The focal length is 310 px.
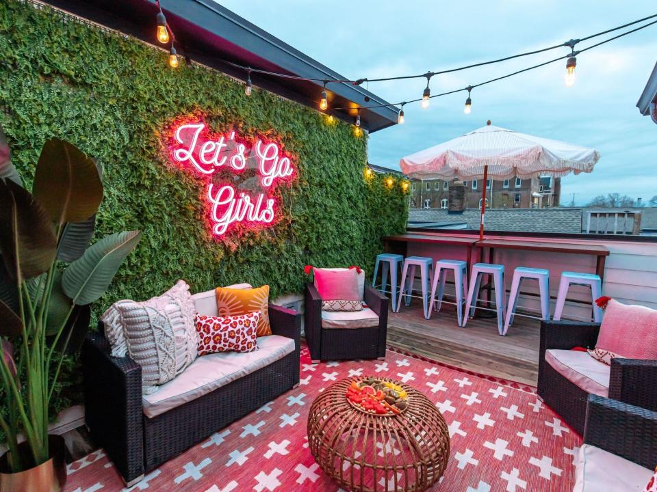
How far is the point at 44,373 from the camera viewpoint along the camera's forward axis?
1.60 meters

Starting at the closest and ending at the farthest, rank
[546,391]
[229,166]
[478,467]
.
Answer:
1. [478,467]
2. [546,391]
3. [229,166]

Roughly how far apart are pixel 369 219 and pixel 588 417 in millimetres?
3626

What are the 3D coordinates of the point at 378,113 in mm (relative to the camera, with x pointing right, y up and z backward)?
(705, 1882, -4414)

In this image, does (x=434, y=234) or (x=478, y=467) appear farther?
(x=434, y=234)

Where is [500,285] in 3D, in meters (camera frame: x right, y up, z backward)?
(2.15, -0.50, -3.88)

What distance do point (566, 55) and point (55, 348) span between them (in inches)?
146

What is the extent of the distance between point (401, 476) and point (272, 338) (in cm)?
136

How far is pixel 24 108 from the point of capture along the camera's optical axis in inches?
73.5

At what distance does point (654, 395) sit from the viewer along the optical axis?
1670 mm

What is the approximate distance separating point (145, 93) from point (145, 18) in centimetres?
54

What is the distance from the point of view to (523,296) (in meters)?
4.58

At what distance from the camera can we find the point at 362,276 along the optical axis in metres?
3.54

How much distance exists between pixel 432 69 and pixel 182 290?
104 inches

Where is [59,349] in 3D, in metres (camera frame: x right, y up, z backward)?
(-1.61, -0.62, -1.86)

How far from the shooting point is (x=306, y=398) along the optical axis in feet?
8.18

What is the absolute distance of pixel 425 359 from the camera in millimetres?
3180

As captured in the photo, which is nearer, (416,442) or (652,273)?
(416,442)

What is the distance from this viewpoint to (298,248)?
3.74 m

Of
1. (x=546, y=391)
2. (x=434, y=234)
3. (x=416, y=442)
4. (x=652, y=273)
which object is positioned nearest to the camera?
(x=416, y=442)

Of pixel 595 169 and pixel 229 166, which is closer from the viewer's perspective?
pixel 229 166

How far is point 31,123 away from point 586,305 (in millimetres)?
5892

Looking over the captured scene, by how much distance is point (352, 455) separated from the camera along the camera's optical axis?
1465 millimetres
